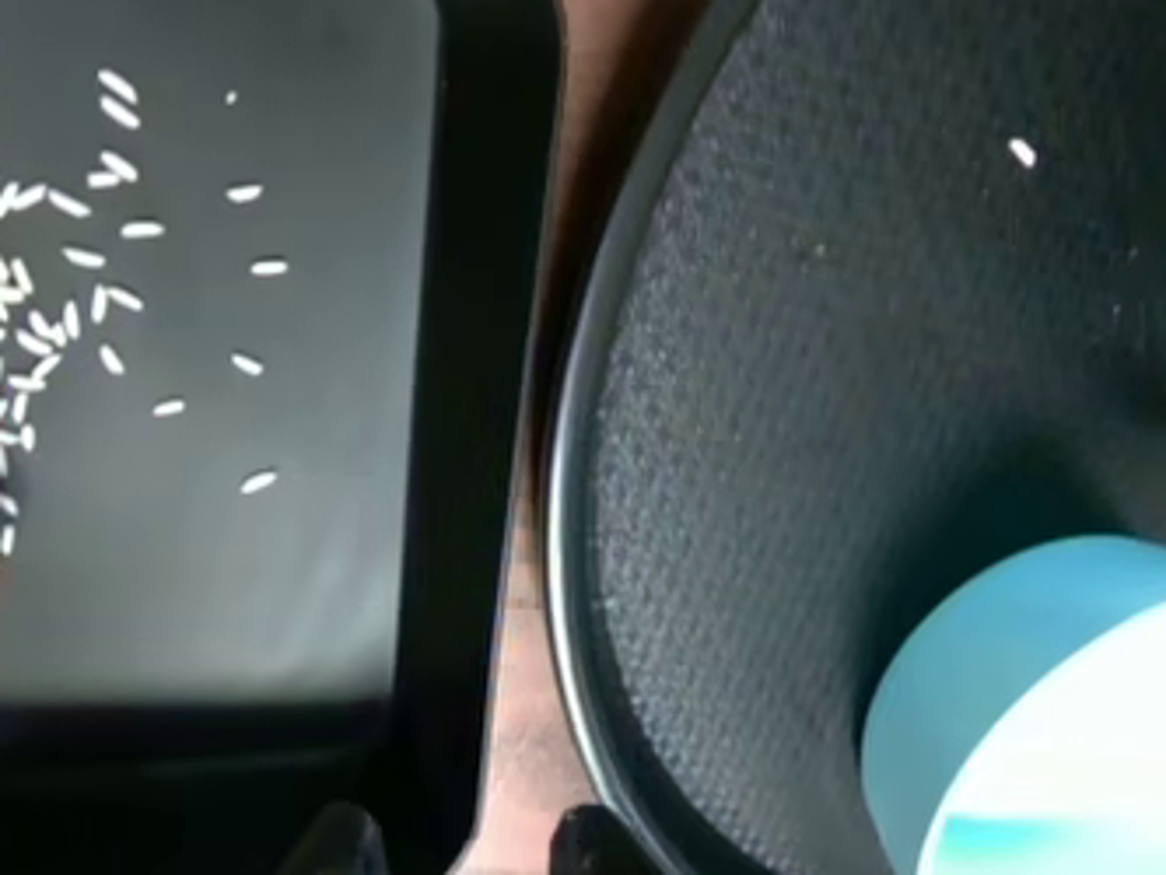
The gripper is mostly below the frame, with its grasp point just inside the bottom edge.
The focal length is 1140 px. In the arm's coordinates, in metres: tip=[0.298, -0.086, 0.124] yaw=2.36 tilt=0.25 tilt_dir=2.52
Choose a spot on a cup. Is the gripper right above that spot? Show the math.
Cup: at (1143, 712)
Going straight down, the gripper lands at: (297, 365)
Offset right in the picture ≈ 0.204 m
Offset up in the picture ≈ -0.100 m
Picture right, in the arm's axes = (cos(yaw), sin(yaw)) = (cos(2.36), sin(2.36)) = (-0.710, 0.704)
Picture up, in the arm's axes = (-sin(yaw), cos(yaw)) = (-0.704, -0.710)
Move = offset right × picture right + offset up × picture up = 0.204 × (-0.710, 0.704) + (-0.100) × (-0.704, -0.710) = (-0.074, 0.215) m
Target = tip + move = (0.298, -0.086) + (-0.074, 0.215) = (0.224, 0.129) m
Length of the move = √((-0.074)² + 0.215²) = 0.227 m
Lined up (within 0.02 m)? 0.227 ≥ 0.02, so no
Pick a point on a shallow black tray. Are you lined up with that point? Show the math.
Shallow black tray: at (218, 673)
Going straight down, the gripper lands at: (297, 365)
Offset right in the picture ≈ -0.020 m
Offset up in the picture ≈ -0.068 m
Picture right, in the arm's axes = (cos(yaw), sin(yaw)) = (cos(2.36), sin(2.36)) = (-0.710, 0.704)
Picture up, in the arm's axes = (-sin(yaw), cos(yaw)) = (-0.704, -0.710)
Move = offset right × picture right + offset up × picture up = -0.020 × (-0.710, 0.704) + (-0.068) × (-0.704, -0.710) = (0.062, 0.034) m
Target = tip + move = (0.298, -0.086) + (0.062, 0.034) = (0.360, -0.052) m
Length of the move = √(0.062² + 0.034²) = 0.071 m
Lined up (within 0.02 m)? 0.071 ≥ 0.02, so no
